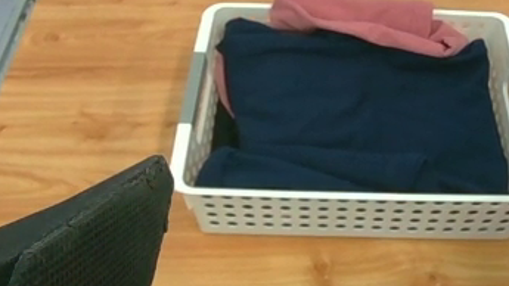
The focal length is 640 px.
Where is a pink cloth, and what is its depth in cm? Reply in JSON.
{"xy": [391, 22], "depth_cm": 60.2}
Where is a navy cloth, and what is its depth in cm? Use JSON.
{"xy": [366, 118], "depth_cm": 56.0}
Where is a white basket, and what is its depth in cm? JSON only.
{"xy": [235, 211], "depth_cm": 50.2}
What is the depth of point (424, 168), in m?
0.50
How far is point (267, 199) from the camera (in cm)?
48.4
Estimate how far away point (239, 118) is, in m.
0.56
